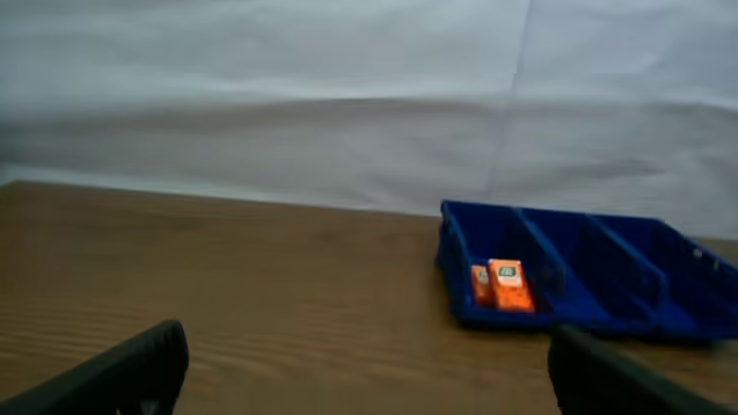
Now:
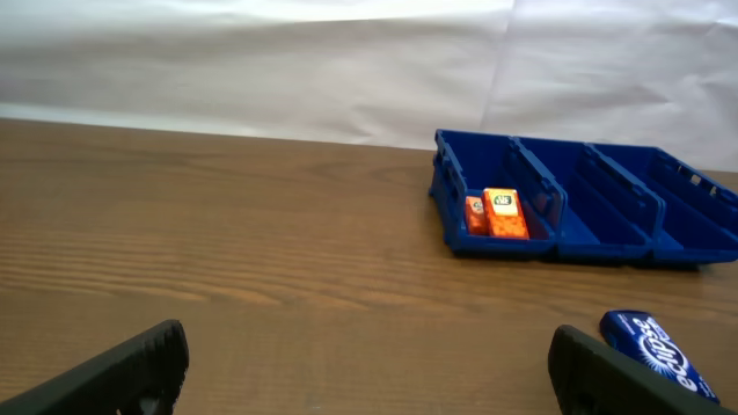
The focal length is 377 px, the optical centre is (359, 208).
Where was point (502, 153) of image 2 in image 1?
[506, 224]
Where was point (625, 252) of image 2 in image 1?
[631, 327]
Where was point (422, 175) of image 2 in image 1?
[428, 242]
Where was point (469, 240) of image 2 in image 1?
[475, 312]
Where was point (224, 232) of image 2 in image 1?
[234, 298]
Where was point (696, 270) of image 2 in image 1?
[709, 347]
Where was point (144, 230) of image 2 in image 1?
[157, 295]
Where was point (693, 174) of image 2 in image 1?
[695, 248]
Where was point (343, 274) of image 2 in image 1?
[350, 345]
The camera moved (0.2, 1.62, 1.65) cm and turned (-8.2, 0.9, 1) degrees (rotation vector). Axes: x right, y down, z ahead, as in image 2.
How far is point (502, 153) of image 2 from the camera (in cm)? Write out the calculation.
Match in image 1: (506, 224)
Lens distortion: small
With the camera's turn undone = (506, 224) rotated by (8.2, -0.9, -1) degrees = (500, 167)
Shift in y = 167 - 153 = 14 px
Pixels from centre = 167 - 208 = -41 px
Depth = (focal length × move down - pixels from centre × move ahead) / shift = (377 × 1.62 - (-41) × 1.65) / 14 = (610.74 - (-67.65)) / 14 = 678.39 / 14 = 48.5 cm
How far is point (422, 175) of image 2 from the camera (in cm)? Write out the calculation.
Match in image 1: (428, 242)
Lens distortion: small
With the camera's turn undone = (428, 242) rotated by (8.2, -0.9, -1) degrees = (422, 187)
Shift in y = 187 - 175 = 12 px
Pixels from centre = 187 - 208 = -21 px
Depth = (focal length × move down - pixels from centre × move ahead) / shift = (377 × 1.62 - (-21) × 1.65) / 12 = (610.74 - (-34.65)) / 12 = 645.39 / 12 = 53.8 cm
